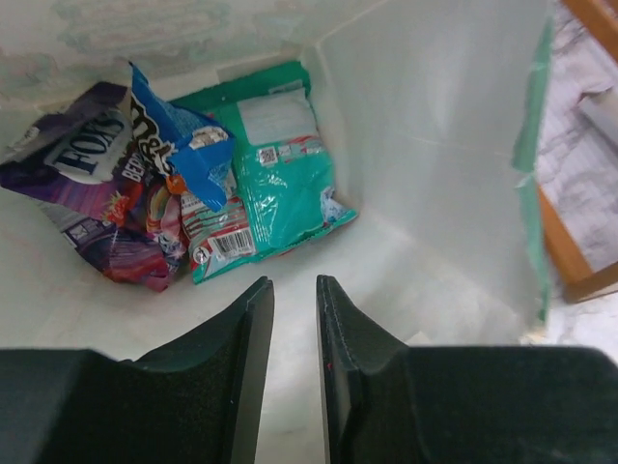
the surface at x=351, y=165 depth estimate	27cm
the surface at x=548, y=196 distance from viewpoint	32cm
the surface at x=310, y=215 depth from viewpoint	26cm
